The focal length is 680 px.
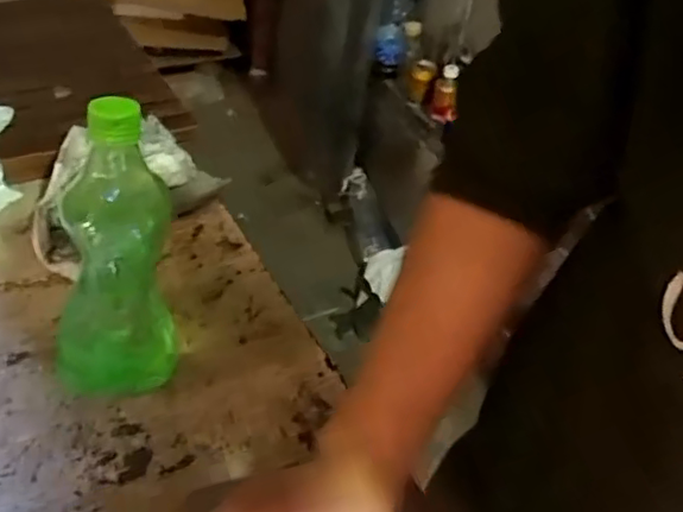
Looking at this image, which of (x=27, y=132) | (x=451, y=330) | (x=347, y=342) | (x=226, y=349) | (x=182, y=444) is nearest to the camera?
(x=451, y=330)

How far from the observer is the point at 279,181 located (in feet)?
6.847

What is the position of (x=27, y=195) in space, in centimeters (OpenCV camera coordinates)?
(-29.1, -5.6, 60.1)

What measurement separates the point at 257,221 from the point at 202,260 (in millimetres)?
1486

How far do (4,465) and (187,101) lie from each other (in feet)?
7.002

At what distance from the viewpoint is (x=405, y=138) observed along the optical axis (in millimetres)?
1929

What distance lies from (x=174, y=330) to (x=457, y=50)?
1.337 meters

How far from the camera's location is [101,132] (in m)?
0.365

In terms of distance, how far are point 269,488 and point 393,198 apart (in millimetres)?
1659

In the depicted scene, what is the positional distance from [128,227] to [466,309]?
19.2 centimetres

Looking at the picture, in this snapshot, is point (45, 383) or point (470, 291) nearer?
point (470, 291)

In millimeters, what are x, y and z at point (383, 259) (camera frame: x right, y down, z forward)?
(101, 7, 1754)

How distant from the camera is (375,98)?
1832 mm

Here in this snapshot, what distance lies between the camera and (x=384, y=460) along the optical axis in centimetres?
34.8

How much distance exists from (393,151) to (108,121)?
5.293ft

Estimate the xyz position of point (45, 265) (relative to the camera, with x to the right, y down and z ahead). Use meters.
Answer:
(-0.236, 0.008, 0.521)

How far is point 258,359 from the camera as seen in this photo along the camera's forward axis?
49.8 cm

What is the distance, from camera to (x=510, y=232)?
36.8cm

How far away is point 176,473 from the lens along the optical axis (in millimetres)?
418

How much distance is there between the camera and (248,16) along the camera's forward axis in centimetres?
237.9

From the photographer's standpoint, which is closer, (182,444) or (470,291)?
(470,291)

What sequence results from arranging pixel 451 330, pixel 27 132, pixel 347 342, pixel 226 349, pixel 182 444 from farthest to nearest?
pixel 347 342 → pixel 27 132 → pixel 226 349 → pixel 182 444 → pixel 451 330

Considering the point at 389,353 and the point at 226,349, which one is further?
the point at 226,349
